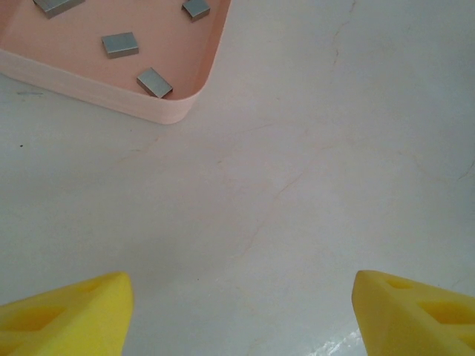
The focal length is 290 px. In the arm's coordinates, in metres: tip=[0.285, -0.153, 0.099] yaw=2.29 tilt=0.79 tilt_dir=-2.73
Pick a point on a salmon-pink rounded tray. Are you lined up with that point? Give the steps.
Salmon-pink rounded tray: at (56, 53)
Where the gripper would land if lowered vertically: (201, 277)
Error right in the image ≈ -0.094 m
Error up in the image ≈ 0.131 m
Image right, in the arm's axes = (cos(yaw), sin(yaw)) = (cos(2.29), sin(2.29)) = (-0.659, 0.752)
Image up, in the arm's axes = (-sin(yaw), cos(yaw)) = (-0.752, -0.659)
Move = error right × image right + error up × image up = -0.094 × (-0.659, 0.752) + 0.131 × (-0.752, -0.659) = (-0.037, -0.157) m
Goal = tip + move = (0.285, -0.153) + (-0.037, -0.157) = (0.248, -0.310) m
Length of the move = √((-0.037)² + (-0.157)²) = 0.161 m
Lined up (within 0.02 m)? 0.161 ≥ 0.02, so no
